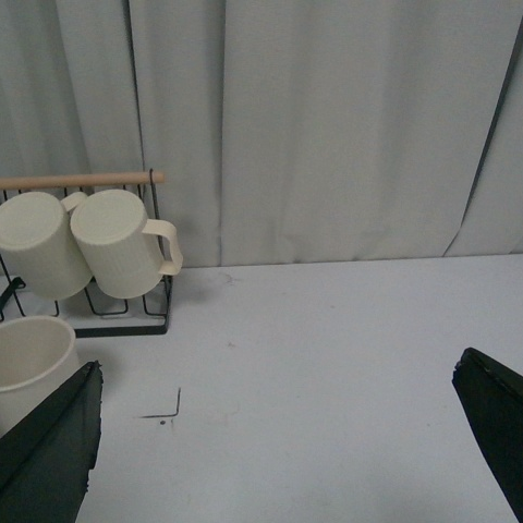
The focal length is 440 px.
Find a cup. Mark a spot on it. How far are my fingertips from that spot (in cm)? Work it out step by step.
Where the fingertips would meet: pixel (260, 364), depth ~ 10.0 cm
Cup: pixel (27, 228), depth ~ 41.4 cm
Ahead = object depth - fingertip depth = 41.4 - 10.0 = 31.4 cm
Right of the fingertips ~ -19.8 cm
Down from the fingertips ~ -5.9 cm
Total distance = sqrt(ahead**2 + right**2 + down**2) = sqrt(31.4**2 + (-19.8)**2 + (-5.9)**2) = 37.6 cm
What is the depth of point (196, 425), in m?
0.40
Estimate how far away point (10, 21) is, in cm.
43.5
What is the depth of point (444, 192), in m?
0.58
